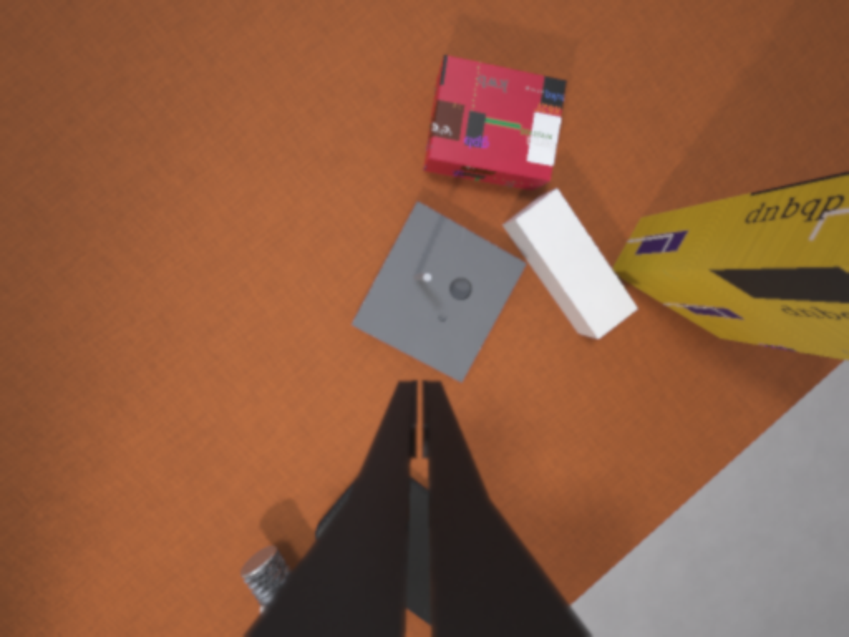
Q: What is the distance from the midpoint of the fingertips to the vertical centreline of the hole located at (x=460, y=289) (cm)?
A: 5
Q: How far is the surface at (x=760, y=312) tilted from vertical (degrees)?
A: 0
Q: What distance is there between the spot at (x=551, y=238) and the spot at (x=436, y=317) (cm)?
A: 9
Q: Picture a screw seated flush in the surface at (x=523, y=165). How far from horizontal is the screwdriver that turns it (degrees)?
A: 89
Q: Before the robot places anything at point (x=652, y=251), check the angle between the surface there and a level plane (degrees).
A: 90
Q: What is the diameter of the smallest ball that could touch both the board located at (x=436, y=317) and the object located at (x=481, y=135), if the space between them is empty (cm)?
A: 2
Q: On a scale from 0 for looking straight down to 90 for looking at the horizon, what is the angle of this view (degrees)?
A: 8
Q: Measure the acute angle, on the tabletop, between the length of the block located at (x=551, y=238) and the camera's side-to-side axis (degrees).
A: 53
